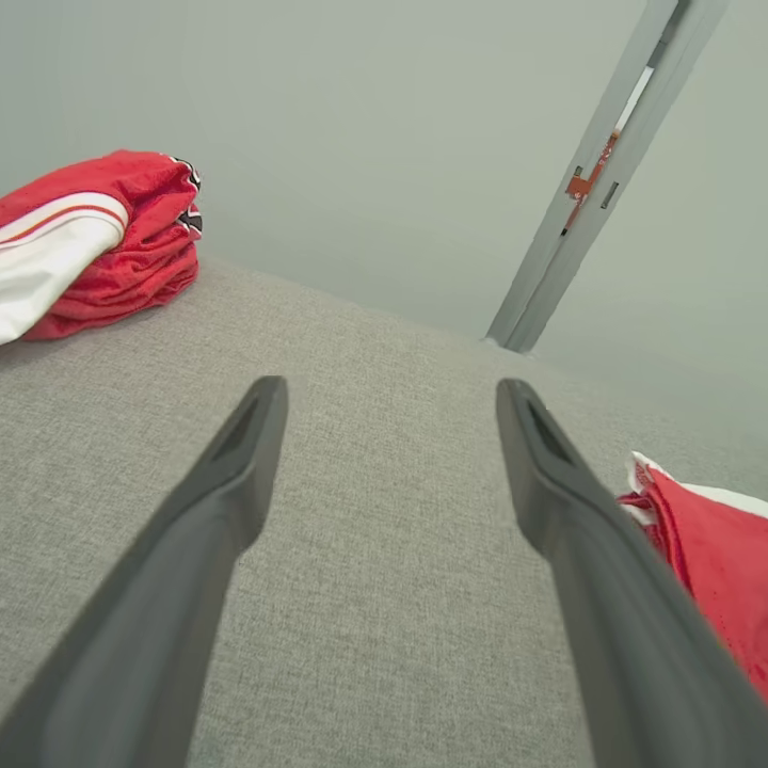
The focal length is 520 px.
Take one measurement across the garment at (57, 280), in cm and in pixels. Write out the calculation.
Real size ≈ 9.1 cm
Edge pixels: (29, 184), (73, 333)
Apparent size = √((73 - 29)² + (333 - 184)²) = 155 px
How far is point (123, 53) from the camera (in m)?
0.629
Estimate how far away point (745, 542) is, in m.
0.240
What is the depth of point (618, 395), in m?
0.453
